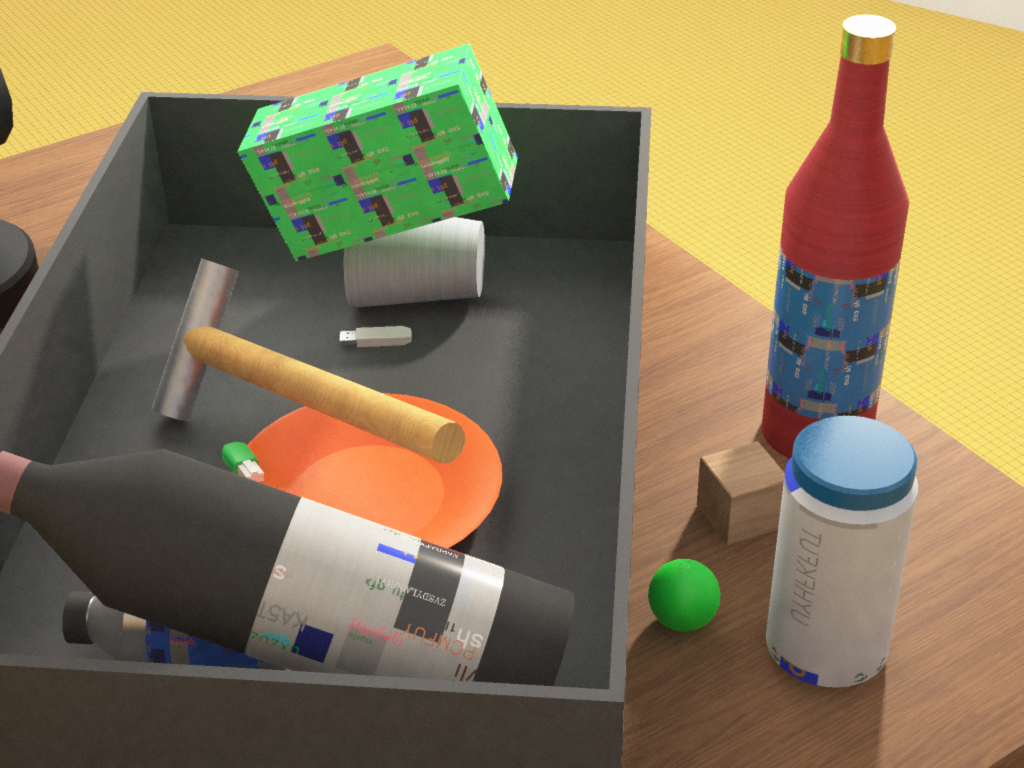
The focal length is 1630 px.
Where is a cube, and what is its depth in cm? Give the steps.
Pixel: (740, 492)
Edge pixels: (729, 449), (754, 536)
Apparent size = √((754 − 729)² + (536 − 449)²) = 91 px
True size ≈ 5.8 cm
Distance from the camera = focal length × true size ÷ apparent size = 1630 × 5.8 ÷ 91 = 103.9 cm
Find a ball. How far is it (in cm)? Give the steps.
Pixel: (684, 595)
Edge pixels: (659, 570), (709, 620)
Apparent size = √((709 − 659)² + (620 − 570)²) = 71 px
True size ≈ 4.1 cm
Distance from the camera = focal length × true size ÷ apparent size = 1630 × 4.1 ÷ 71 = 94.1 cm
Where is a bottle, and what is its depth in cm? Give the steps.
Pixel: (285, 573)
Edge pixels: (247, 654), (301, 497)
Apparent size = √((301 − 247)² + (654 − 497)²) = 166 px
True size ≈ 8.6 cm
Distance from the camera = focal length × true size ÷ apparent size = 1630 × 8.6 ÷ 166 = 84.4 cm
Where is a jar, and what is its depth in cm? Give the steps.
Pixel: (841, 550)
Edge pixels: (822, 685), (860, 417)
Apparent size = √((860 − 822)² + (685 − 417)²) = 271 px
True size ≈ 15.8 cm
Distance from the camera = focal length × true size ÷ apparent size = 1630 × 15.8 ÷ 271 = 95.0 cm
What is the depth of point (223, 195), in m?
1.32
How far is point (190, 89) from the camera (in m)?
3.21
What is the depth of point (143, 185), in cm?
127.3
